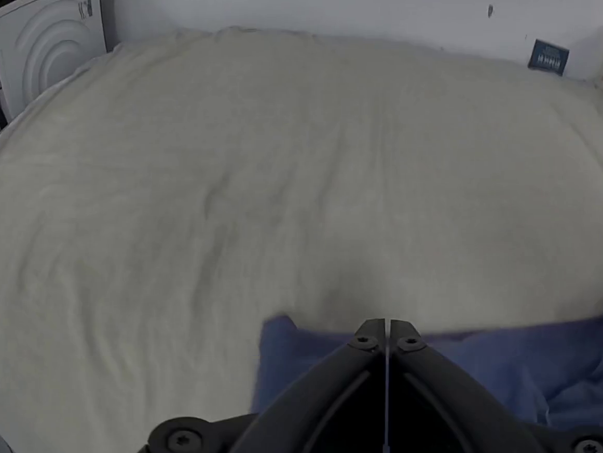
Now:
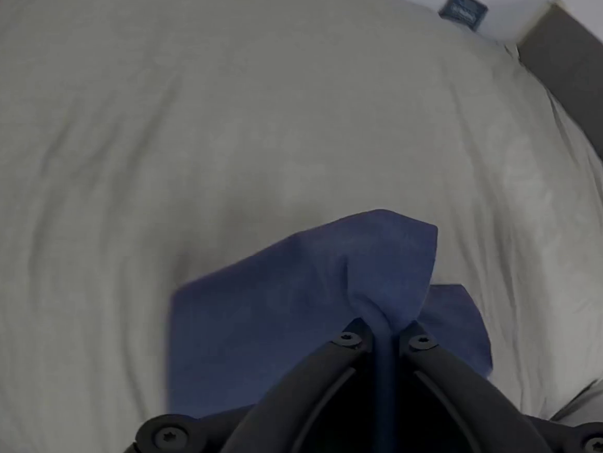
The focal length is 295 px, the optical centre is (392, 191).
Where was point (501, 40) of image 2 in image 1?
[588, 79]
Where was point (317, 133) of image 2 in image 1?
[487, 172]
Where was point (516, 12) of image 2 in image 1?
[594, 48]
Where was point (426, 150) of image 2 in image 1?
[579, 181]
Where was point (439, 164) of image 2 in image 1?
[593, 192]
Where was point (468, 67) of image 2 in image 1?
[577, 107]
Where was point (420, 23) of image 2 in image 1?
[519, 75]
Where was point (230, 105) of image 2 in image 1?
[399, 152]
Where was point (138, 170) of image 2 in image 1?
[323, 210]
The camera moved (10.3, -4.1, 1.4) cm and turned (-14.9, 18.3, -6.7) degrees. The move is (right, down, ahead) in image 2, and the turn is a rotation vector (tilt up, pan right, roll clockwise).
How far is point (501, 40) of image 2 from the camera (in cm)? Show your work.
Match in image 1: (588, 79)
Lens distortion: too large to triangulate
Depth by eye ≈ 113.4 cm
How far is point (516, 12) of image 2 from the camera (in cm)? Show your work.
Match in image 1: (594, 48)
Lens distortion: too large to triangulate
Depth by eye ≈ 102.5 cm
